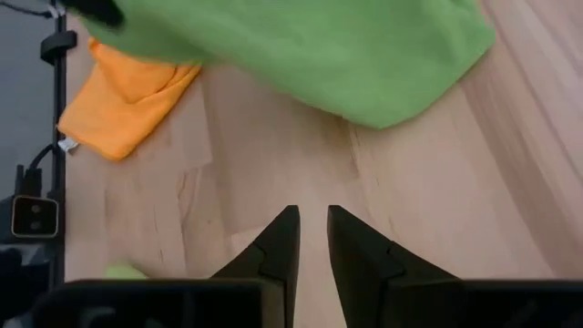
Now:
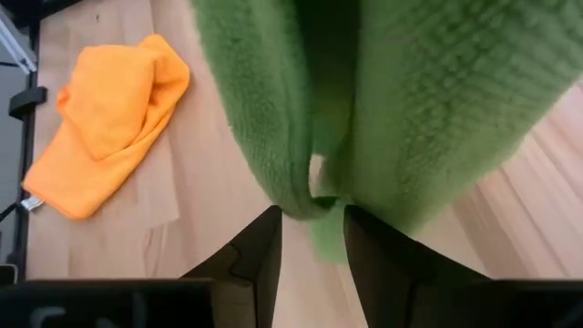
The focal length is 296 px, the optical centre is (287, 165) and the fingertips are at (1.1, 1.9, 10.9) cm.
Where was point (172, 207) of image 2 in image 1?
[206, 151]
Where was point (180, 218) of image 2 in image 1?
[213, 162]
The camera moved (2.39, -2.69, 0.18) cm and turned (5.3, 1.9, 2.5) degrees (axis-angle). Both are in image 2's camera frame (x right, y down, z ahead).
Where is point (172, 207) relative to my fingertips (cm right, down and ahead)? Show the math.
Match in image 1: (206, 151)
Lens distortion: small
Corrected for the turn = (206, 151) rotated by (-5.3, -1.9, -2.5) degrees = (195, 182)
Parallax in y = 182 - 207 = -25 px
Pixels from centre = 182 - 165 = 17 px
Depth = (focal length * move down - pixels from centre * move ahead) / parallax = (296 * (-2.69) - 17 * 0.18) / (-25) = (-796.24 - 3.06) / (-25) = -799.3 / (-25) = 32.0 cm
Right of the camera = (x - centre x) * depth / focal length = (172 - 287) * 32.0 / 296 = -12.4 cm
Down from the camera = (y - centre y) * depth / focal length = (207 - 165) * 32.0 / 296 = 4.5 cm
From the fingertips = (right, down, depth) - fingertips = (-12.4, 4.5, 32.0) - (1.1, 1.9, 10.9) = (-13.5, 2.6, 21.1) cm
Would closing now pinch that exact spot? no
